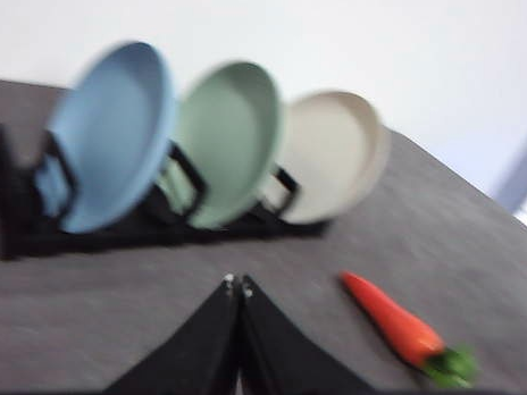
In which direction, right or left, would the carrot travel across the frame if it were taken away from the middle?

right

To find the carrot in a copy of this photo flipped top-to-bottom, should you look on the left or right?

right

